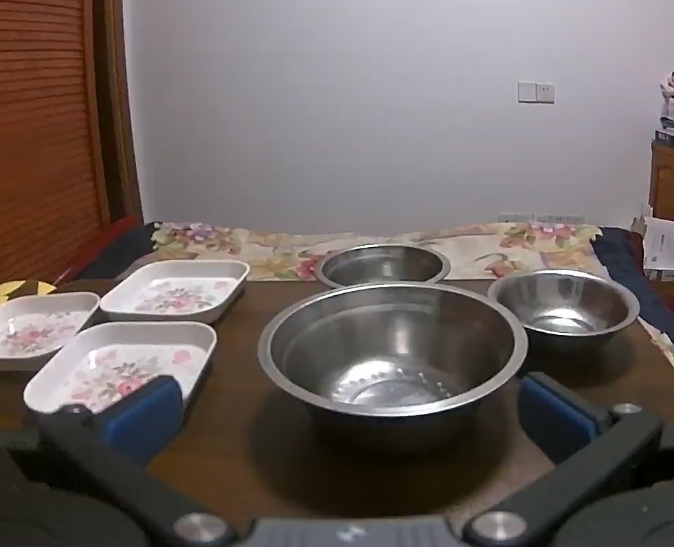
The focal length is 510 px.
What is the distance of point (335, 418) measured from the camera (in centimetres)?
27.6

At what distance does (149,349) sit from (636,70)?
237.6 centimetres

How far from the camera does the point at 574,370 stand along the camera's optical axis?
1.199 feet

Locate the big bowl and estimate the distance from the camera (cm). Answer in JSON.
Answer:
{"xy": [391, 352], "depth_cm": 39.7}

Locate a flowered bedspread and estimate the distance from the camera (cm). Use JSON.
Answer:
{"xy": [281, 242], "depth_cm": 165.1}

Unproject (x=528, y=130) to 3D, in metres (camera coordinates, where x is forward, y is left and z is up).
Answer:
(2.135, -0.863, 0.649)

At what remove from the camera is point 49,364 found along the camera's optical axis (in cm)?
37.8

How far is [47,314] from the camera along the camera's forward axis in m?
0.52

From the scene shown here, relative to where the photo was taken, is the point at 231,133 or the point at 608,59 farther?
the point at 231,133

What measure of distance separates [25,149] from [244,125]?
1.37 m

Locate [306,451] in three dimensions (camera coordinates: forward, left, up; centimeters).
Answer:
(30.7, 1.9, -11.2)

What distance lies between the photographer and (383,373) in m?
0.39

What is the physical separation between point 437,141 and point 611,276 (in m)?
1.23

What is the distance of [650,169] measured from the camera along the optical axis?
6.747 feet

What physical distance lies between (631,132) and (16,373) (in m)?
2.45

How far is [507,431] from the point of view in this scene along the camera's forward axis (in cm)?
30.8

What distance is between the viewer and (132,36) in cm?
228.5

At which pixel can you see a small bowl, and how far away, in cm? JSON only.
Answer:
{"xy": [563, 310], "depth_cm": 43.9}

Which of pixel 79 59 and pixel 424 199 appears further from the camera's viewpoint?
pixel 424 199

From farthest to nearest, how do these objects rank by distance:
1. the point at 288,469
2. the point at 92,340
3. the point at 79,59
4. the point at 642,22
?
1. the point at 642,22
2. the point at 79,59
3. the point at 92,340
4. the point at 288,469
